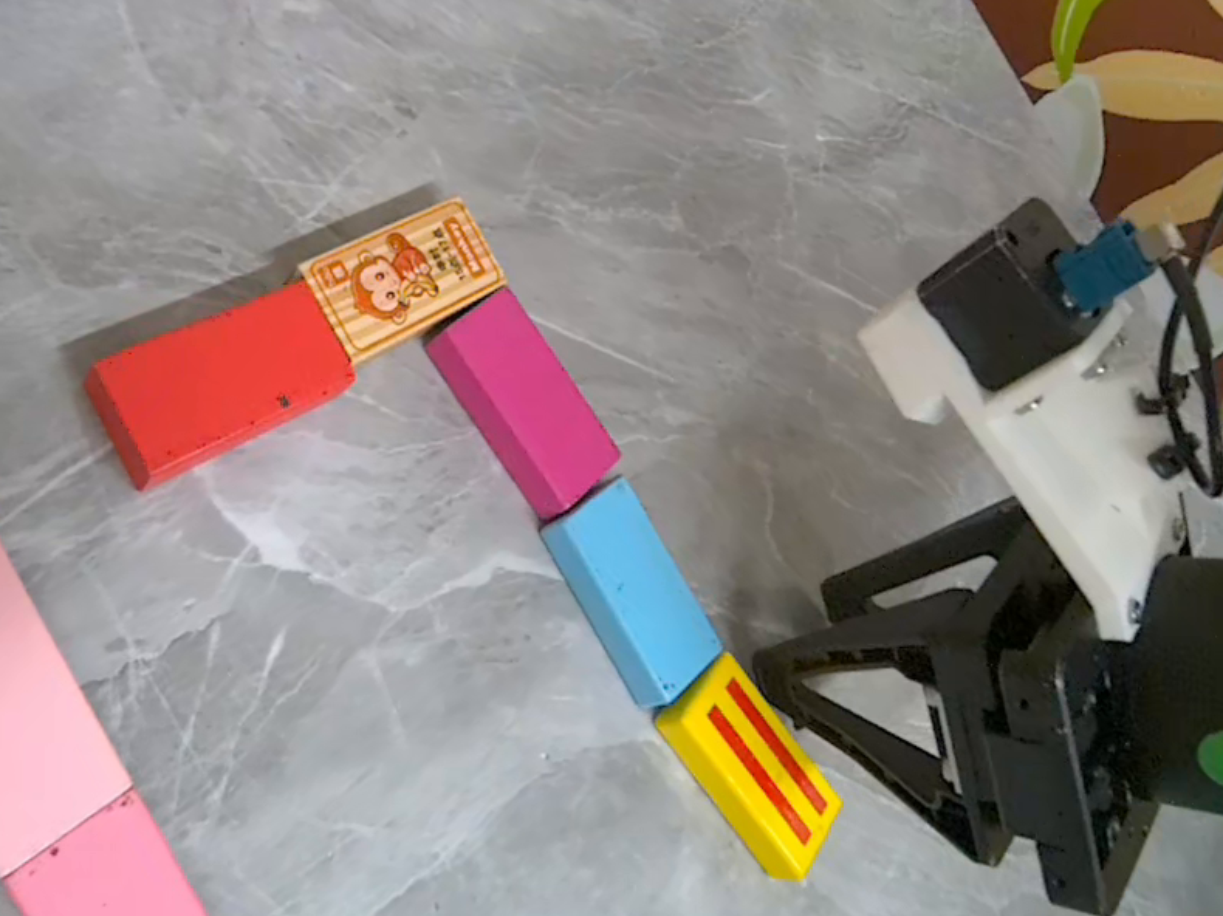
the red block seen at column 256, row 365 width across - 3.0 centimetres.
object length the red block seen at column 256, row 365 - 6.2 centimetres.
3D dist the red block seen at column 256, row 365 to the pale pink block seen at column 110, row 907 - 11.9 centimetres.
